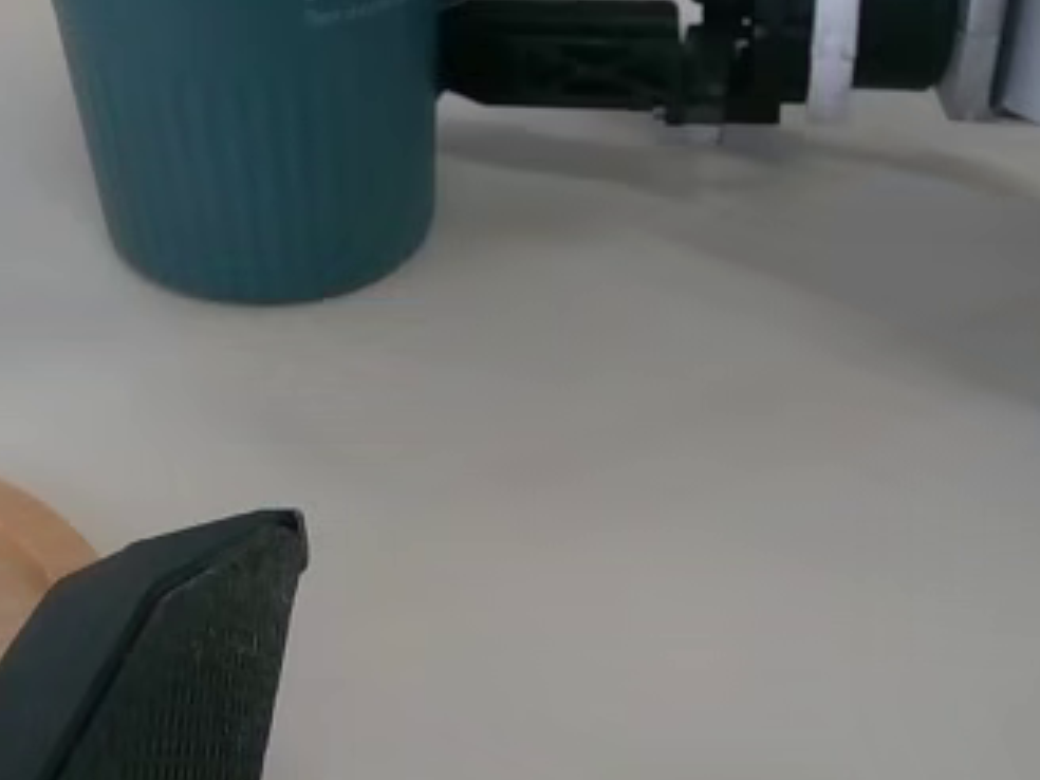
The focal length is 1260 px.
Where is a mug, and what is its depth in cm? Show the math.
Pixel: (236, 125)
Endpoints: (58, 20), (435, 20)
Size in the image = 435 − 58 = 377 px
Actual size ≈ 7.2 cm
Distance from the camera = focal length × actual size / size in the image = 1260 × 7.2 / 377 = 24.1 cm
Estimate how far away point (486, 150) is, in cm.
33.6
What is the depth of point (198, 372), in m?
0.253
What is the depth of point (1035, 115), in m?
0.312
